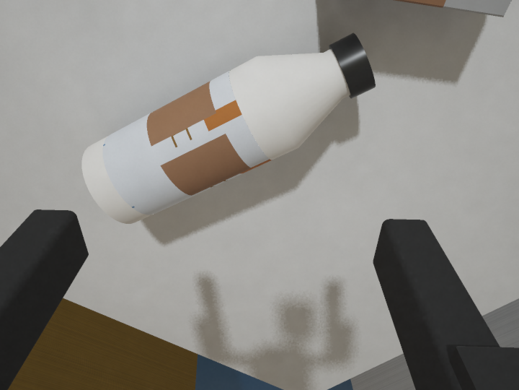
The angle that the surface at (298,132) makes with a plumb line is 59°.
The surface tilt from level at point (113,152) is 59°.
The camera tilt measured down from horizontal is 52°.
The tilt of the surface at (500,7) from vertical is 90°.
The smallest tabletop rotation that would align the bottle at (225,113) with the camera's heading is 68°.
